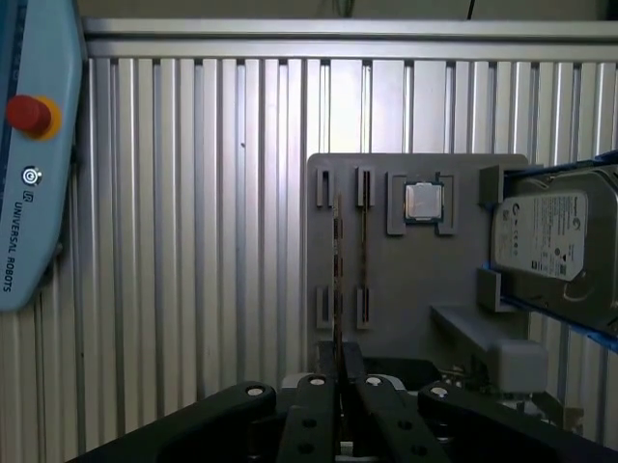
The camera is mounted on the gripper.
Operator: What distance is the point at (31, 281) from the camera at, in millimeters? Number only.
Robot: 329
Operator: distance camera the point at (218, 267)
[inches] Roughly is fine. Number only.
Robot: 14
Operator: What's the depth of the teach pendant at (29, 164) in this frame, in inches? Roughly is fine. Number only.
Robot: 13
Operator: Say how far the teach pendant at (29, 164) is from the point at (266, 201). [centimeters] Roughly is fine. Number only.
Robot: 20
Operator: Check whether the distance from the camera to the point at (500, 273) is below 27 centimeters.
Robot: No.
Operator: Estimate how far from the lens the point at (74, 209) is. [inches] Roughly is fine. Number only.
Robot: 14
